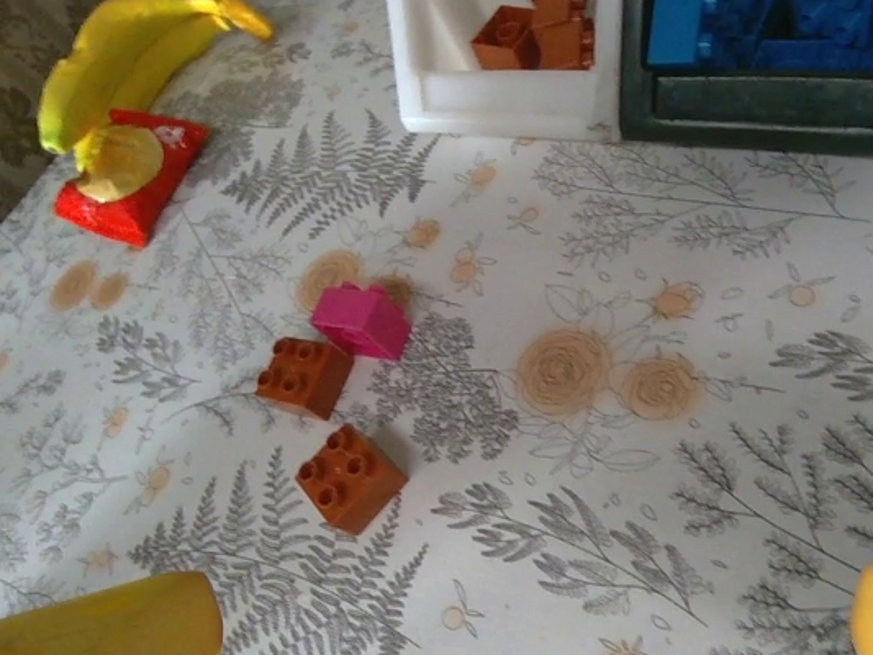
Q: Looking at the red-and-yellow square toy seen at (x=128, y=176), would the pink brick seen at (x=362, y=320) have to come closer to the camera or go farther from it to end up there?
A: Farther.
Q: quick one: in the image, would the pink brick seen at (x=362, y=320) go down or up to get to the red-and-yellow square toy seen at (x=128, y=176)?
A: Up.
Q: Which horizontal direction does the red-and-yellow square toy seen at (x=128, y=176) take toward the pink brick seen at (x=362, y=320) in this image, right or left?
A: Right.
